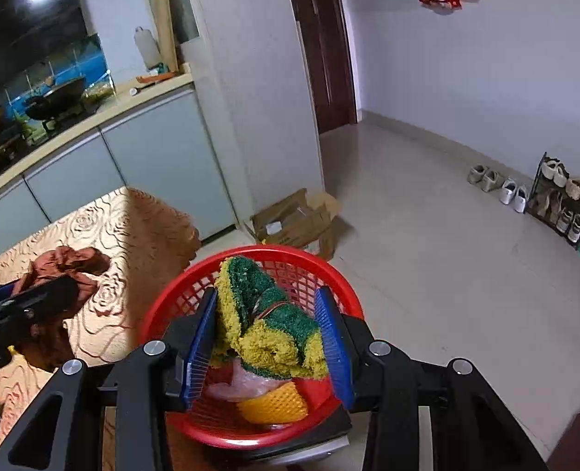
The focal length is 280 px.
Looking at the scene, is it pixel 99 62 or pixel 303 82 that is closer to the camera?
pixel 303 82

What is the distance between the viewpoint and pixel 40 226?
0.80 meters

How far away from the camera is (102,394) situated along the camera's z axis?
0.06 metres

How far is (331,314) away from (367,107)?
2374mm

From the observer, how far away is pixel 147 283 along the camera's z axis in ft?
1.13

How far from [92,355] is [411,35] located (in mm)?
2066

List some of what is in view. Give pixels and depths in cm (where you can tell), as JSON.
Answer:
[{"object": "red basket", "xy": [173, 292], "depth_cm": 27.7}, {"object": "clear plastic wrapper", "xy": [243, 384]}]

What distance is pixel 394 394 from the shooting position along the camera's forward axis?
2.35 inches

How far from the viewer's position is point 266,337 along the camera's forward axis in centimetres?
10.1

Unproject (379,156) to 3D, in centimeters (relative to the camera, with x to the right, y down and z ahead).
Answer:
(58.5, -50.2, 172.3)

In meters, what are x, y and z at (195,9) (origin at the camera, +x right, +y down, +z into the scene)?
(-0.247, -0.622, 0.566)

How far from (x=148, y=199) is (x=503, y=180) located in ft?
5.62

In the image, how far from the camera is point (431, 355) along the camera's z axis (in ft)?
2.60

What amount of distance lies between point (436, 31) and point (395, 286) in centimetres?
149.2

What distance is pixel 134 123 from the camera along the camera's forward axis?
859mm

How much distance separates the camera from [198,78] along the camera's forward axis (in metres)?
0.82

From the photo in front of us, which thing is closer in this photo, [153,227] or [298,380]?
[298,380]

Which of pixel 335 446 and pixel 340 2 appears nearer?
pixel 335 446
